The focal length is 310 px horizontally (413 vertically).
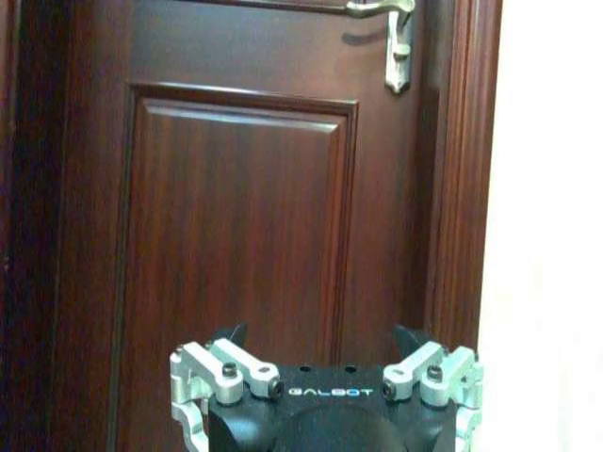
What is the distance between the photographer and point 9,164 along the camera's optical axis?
0.487 meters

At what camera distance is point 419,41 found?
0.558 metres

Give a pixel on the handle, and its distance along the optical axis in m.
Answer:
(391,28), 0.559 m

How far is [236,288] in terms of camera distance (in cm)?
58.1

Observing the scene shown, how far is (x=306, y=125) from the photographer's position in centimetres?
57.4

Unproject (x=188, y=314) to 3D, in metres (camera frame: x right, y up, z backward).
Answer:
(-0.225, -0.123, -0.585)

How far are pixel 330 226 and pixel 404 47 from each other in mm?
276

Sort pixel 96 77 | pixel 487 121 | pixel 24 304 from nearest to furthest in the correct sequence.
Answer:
pixel 487 121 < pixel 24 304 < pixel 96 77

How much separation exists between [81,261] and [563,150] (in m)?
0.847

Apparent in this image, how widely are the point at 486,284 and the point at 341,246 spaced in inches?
9.40

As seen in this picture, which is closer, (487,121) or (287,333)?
(487,121)

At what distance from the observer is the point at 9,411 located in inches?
20.31

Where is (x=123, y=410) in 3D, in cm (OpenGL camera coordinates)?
(-35.6, -26.4, -59.2)

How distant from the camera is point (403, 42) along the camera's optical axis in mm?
557

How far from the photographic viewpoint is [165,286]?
0.585m

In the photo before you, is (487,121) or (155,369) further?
(155,369)

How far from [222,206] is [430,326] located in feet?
1.283

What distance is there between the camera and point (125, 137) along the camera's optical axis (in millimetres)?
585
